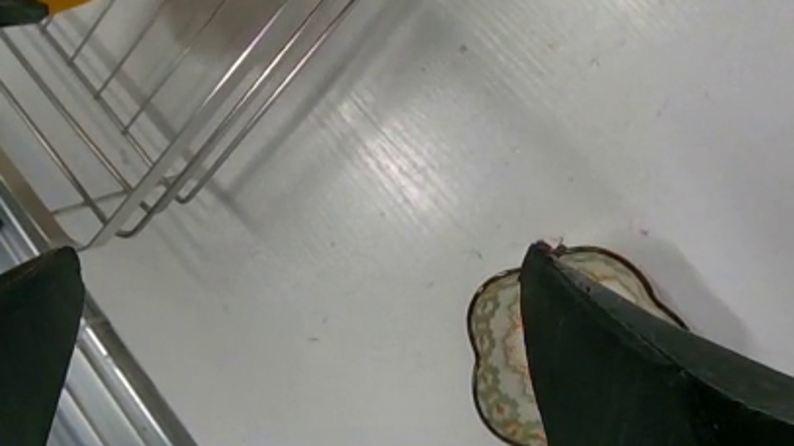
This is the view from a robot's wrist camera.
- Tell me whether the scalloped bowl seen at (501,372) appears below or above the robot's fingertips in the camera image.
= below
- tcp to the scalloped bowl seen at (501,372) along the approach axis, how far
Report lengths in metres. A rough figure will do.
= 0.08
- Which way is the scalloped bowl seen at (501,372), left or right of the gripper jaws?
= right
